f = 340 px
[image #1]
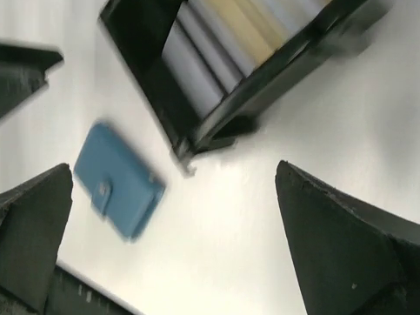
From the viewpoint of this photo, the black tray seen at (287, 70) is 18 cm away.
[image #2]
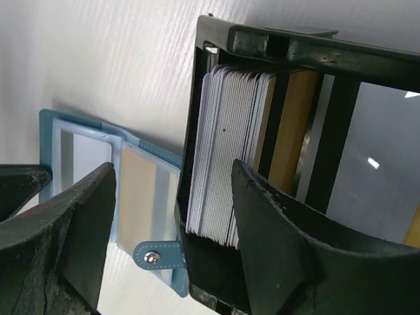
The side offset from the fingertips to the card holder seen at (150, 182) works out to 2 cm left.
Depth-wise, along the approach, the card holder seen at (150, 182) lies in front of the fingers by 4 cm.
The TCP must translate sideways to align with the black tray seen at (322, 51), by 5 cm right.
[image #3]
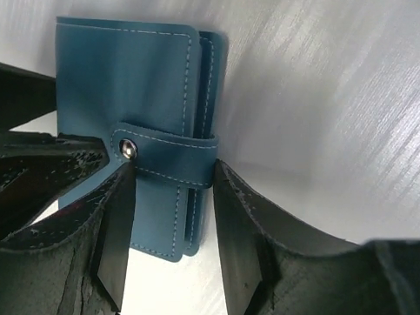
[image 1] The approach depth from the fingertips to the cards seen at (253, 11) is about 12 cm.
